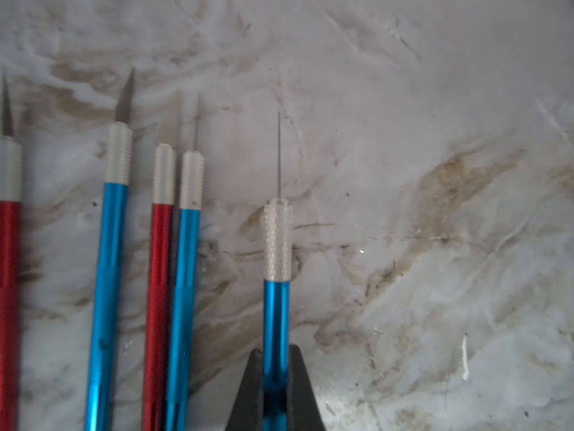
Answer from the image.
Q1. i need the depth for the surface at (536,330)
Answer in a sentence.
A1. Along the camera's viewing axis, the surface at (536,330) is 12.2cm out.

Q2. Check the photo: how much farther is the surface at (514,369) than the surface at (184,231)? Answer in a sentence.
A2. The distance from the camera to the surface at (514,369) minus the distance to the surface at (184,231) comes out to 3.2cm.

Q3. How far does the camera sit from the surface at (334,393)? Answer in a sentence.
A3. In camera coordinates, the surface at (334,393) has a depth of 10.2cm.

